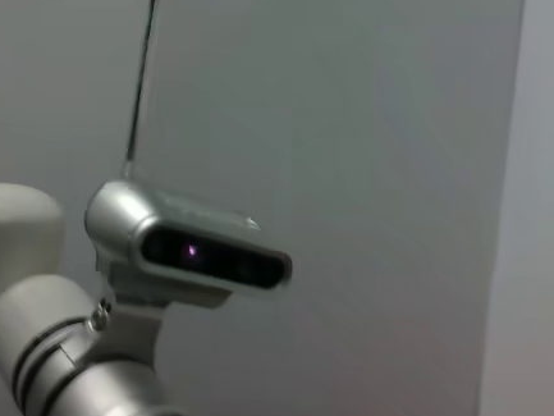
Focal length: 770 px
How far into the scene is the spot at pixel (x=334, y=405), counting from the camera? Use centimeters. about 70.1 cm
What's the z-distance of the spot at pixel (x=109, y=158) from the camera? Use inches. about 24.5 in
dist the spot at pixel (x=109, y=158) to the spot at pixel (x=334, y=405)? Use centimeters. about 29.5 cm
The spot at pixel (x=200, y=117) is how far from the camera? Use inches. about 25.6 in
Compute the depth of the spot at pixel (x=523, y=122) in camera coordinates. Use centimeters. about 75.6 cm
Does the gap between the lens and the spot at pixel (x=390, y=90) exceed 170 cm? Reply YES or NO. NO
